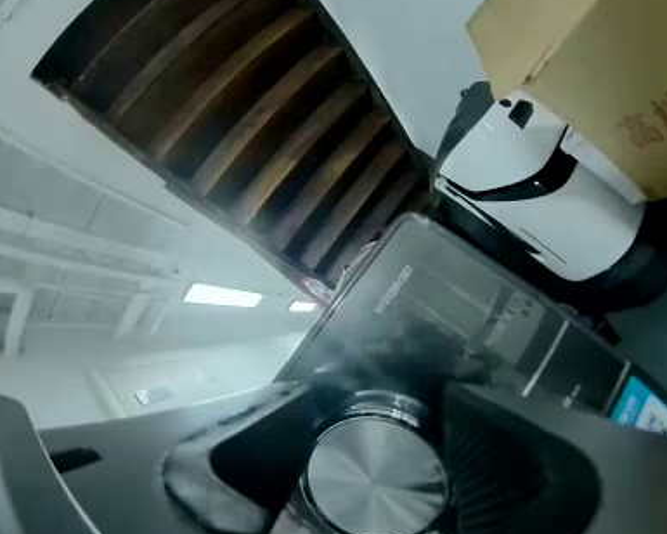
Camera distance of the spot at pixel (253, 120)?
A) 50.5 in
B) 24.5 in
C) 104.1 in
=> A
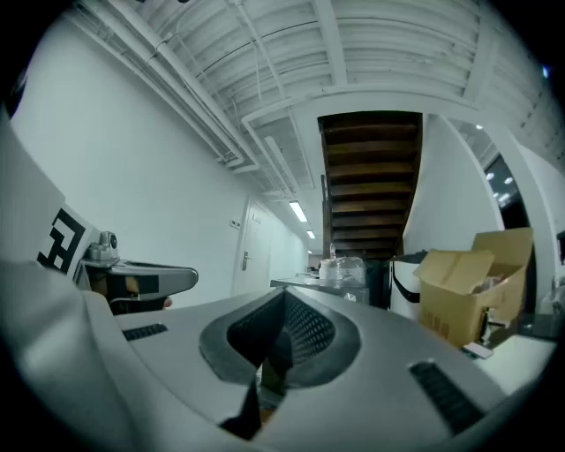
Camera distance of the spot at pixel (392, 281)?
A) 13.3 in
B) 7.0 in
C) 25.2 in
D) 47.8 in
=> D
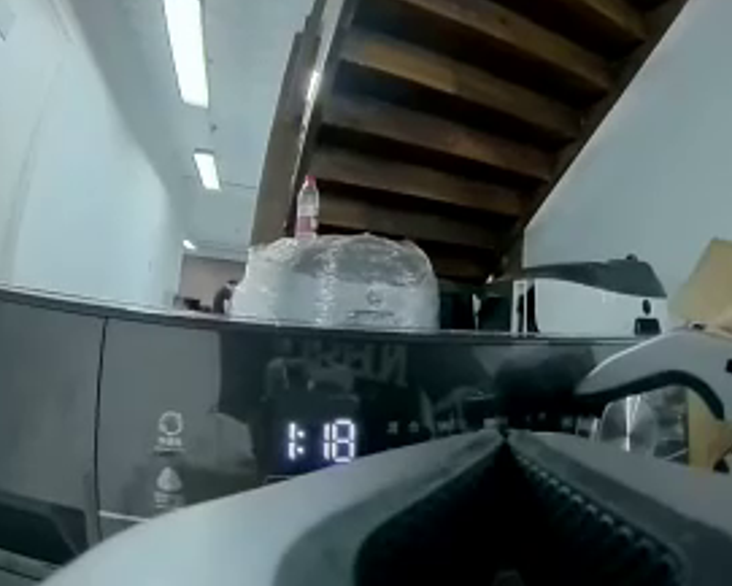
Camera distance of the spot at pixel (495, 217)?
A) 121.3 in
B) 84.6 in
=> B
